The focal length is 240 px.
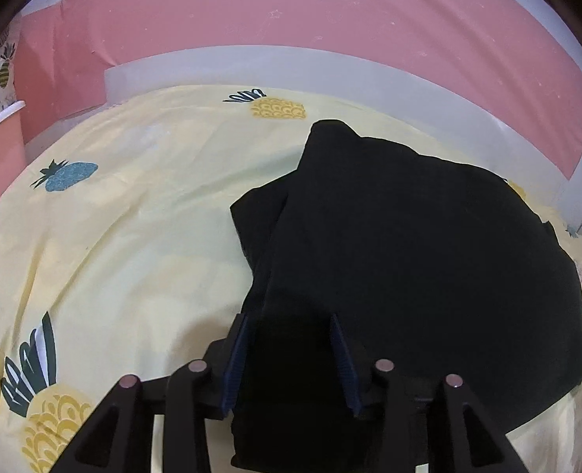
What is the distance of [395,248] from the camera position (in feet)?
0.532

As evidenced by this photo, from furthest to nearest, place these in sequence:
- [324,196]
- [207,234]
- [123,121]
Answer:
[123,121] > [207,234] > [324,196]

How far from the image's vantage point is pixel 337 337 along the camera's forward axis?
9.8 cm

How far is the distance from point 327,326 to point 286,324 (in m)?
0.022

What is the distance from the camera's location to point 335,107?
0.496m

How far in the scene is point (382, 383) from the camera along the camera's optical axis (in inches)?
2.49

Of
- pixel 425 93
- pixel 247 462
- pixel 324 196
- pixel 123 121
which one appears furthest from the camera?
pixel 425 93

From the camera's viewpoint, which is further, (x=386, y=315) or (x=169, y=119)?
(x=169, y=119)

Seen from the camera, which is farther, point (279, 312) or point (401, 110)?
point (401, 110)

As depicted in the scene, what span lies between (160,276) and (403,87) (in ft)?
2.090

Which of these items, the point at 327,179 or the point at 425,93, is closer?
the point at 327,179

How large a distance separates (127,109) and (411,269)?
64.3 cm

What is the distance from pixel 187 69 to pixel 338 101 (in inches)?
16.32

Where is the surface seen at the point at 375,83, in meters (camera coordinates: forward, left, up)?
(0.484, -0.207, 0.381)

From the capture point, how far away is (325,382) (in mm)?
102

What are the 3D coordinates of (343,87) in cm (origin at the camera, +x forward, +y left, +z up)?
(50.6, -12.9, 37.2)

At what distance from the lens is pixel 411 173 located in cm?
22.0

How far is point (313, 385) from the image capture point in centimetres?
10.1

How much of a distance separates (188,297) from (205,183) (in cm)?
15.3

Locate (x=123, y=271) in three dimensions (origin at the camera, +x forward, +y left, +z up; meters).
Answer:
(0.160, 0.135, -0.025)

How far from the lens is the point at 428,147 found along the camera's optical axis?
471mm

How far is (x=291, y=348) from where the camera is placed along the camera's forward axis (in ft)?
0.365

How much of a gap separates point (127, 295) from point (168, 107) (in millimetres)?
451
